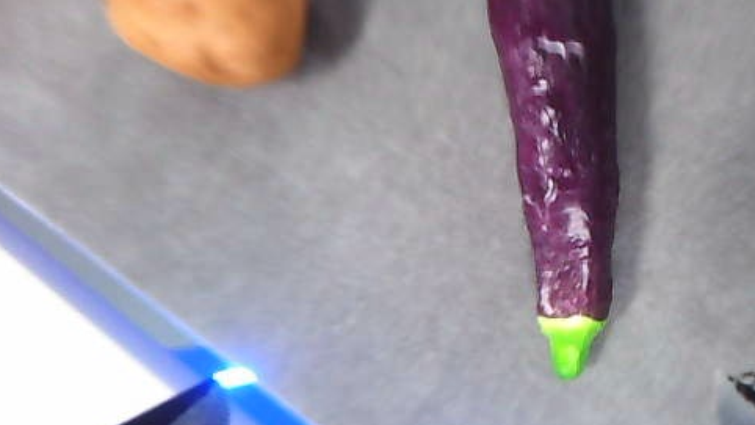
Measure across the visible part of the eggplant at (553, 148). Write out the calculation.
Real span ≈ 3.6 cm
Edges: (516, 153), (614, 141)
Span in the image = √((614 - 516)² + (153 - 141)²) = 99 px
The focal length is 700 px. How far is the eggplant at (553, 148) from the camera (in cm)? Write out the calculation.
Distance from the camera = focal length × real span / span in the image = 700 × 3.6 / 99 = 25.5 cm
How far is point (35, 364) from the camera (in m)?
0.38
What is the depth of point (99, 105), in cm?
35.4
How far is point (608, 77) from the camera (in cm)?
25.6
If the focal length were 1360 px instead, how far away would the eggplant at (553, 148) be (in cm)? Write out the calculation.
Distance from the camera = focal length × real span / span in the image = 1360 × 3.6 / 99 = 49.5 cm
